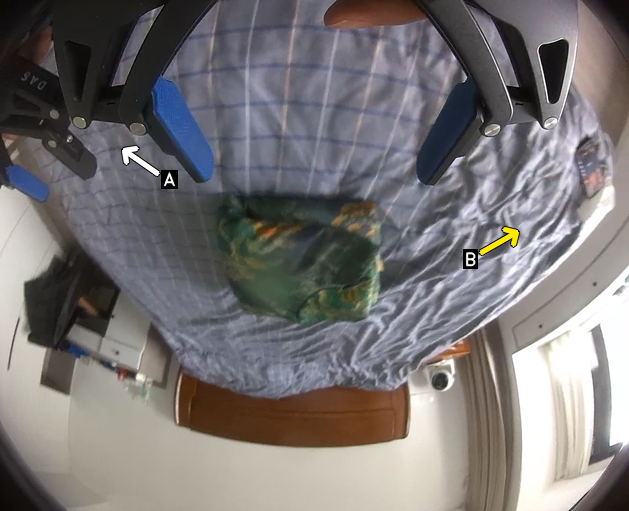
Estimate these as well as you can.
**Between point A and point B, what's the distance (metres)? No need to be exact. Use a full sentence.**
The 3D distance between point A and point B comes to 0.68 m.

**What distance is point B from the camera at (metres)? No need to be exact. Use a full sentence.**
Point B appears at a camera distance of 0.37 m.

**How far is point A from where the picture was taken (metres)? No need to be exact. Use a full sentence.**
In this image, the depth of point A is roughly 0.22 m.

